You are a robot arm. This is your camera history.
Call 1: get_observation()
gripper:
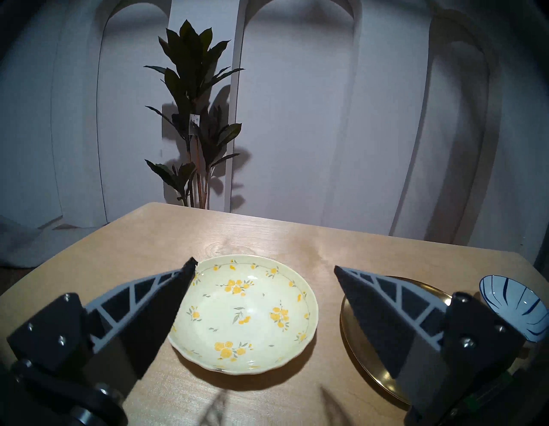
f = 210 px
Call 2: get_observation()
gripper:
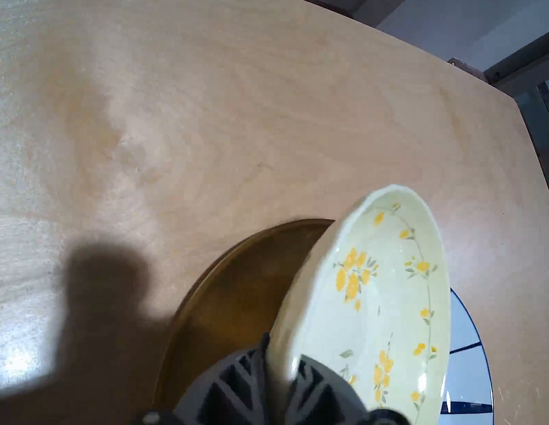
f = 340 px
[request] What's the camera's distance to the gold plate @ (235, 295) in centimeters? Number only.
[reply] 17
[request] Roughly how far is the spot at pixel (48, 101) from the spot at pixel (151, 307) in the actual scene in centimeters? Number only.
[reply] 12
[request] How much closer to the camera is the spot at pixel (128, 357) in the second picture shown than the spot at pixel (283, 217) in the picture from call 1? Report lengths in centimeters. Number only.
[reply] 165
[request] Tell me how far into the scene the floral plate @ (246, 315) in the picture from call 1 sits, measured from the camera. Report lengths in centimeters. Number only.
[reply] 25
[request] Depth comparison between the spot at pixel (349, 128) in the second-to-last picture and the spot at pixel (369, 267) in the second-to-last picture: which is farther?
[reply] spot at pixel (349, 128) in the second-to-last picture
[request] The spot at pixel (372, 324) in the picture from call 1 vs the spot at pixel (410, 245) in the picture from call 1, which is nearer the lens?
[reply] spot at pixel (372, 324) in the picture from call 1
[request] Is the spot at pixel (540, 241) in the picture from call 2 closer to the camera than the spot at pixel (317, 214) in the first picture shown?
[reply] yes
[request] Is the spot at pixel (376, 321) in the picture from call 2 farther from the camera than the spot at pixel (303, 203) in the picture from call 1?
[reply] no
